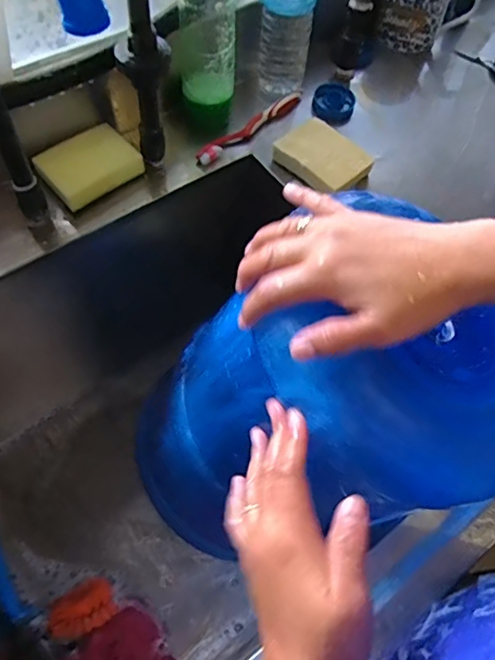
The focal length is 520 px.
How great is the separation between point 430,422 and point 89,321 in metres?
0.588

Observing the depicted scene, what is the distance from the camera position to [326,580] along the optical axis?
273mm

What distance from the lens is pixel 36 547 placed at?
27.60 inches

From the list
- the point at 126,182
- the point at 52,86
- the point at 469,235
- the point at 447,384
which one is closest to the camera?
the point at 469,235

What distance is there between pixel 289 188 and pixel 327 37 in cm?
51.0

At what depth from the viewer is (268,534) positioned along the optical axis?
296mm

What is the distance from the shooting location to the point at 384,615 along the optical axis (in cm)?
39.7

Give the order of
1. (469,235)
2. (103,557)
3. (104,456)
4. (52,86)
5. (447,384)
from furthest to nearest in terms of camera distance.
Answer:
1. (104,456)
2. (103,557)
3. (52,86)
4. (447,384)
5. (469,235)

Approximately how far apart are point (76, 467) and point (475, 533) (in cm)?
56.2

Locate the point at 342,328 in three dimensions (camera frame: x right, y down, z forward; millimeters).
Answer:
(55, -1, 296)

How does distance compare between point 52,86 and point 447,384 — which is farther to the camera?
point 52,86

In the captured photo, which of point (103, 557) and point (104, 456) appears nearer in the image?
point (103, 557)

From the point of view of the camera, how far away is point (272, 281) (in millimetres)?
322

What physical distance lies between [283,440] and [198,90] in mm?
449

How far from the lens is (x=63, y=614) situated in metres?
0.627

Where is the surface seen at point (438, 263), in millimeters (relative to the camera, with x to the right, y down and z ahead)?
(108, -38, 292)

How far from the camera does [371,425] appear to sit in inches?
12.77

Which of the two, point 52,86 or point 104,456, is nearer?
point 52,86

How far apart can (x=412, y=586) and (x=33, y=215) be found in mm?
506

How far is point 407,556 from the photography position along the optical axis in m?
0.425

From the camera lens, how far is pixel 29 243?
1.994 ft

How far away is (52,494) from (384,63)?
791mm

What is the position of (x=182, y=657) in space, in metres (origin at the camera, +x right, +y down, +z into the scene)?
(-0.083, 0.419, 0.659)
